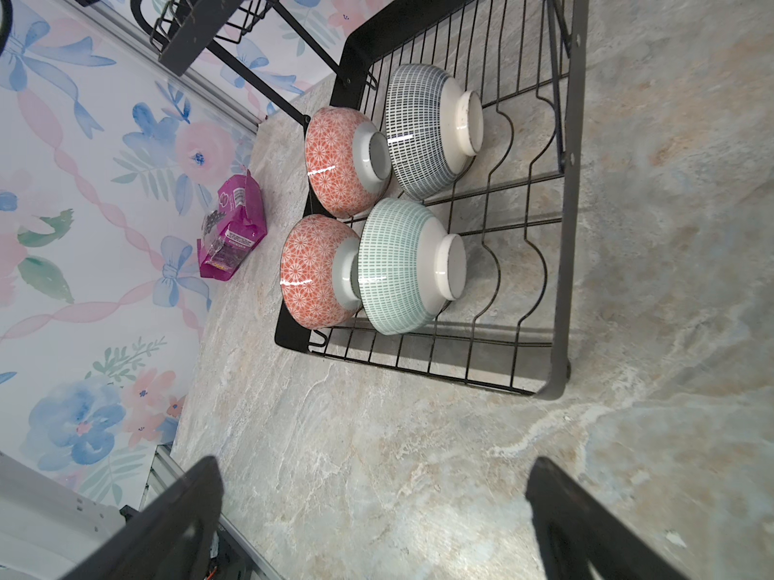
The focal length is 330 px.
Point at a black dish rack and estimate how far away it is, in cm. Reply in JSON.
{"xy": [510, 47], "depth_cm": 35.2}
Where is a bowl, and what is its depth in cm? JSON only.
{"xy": [409, 258], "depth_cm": 24.5}
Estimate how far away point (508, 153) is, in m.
0.320
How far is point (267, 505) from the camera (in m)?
0.417
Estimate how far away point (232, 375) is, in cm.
55.9
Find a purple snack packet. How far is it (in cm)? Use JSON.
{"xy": [235, 224], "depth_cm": 57.8}
